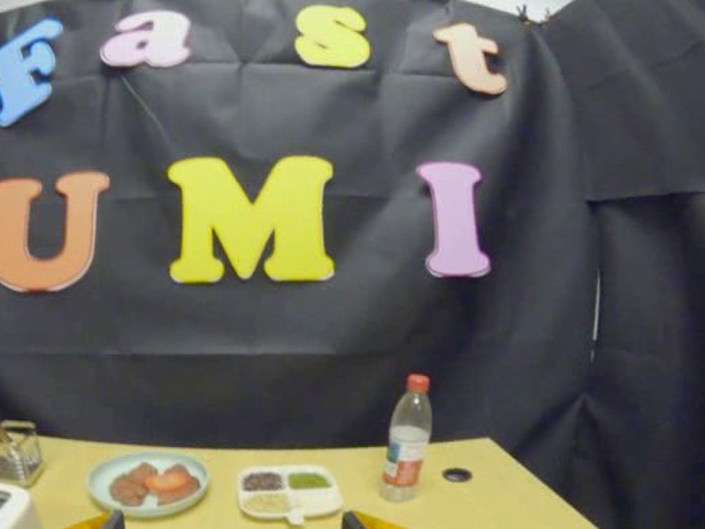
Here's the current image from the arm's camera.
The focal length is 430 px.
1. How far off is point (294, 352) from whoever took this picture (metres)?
0.92
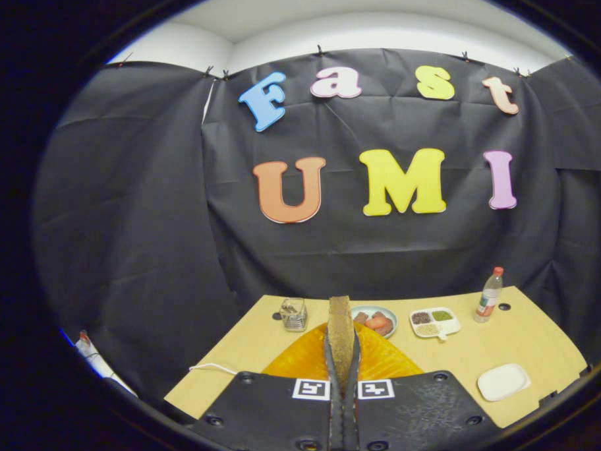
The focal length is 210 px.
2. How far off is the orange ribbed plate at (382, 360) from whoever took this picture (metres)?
0.08
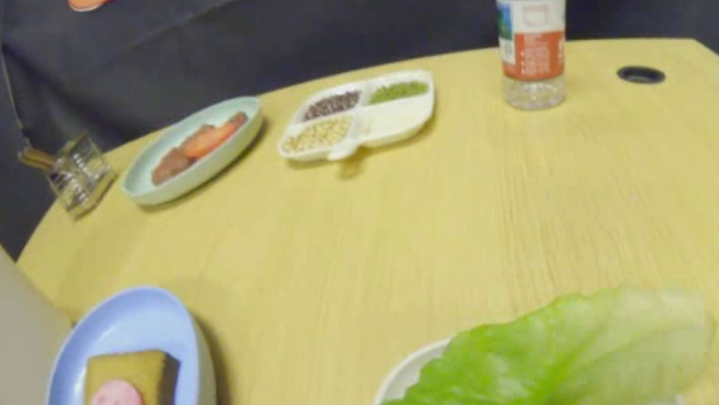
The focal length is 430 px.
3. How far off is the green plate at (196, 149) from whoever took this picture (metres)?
0.51
